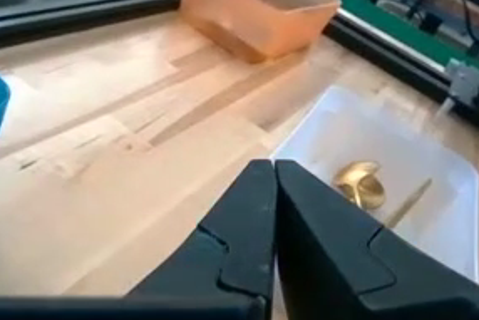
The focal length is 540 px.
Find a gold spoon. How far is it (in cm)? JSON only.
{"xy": [354, 180], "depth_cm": 41.2}
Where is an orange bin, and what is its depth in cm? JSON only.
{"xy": [253, 5], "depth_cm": 54.8}
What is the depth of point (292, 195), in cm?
8.7
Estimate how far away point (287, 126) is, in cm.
49.0
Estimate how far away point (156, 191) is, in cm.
34.0
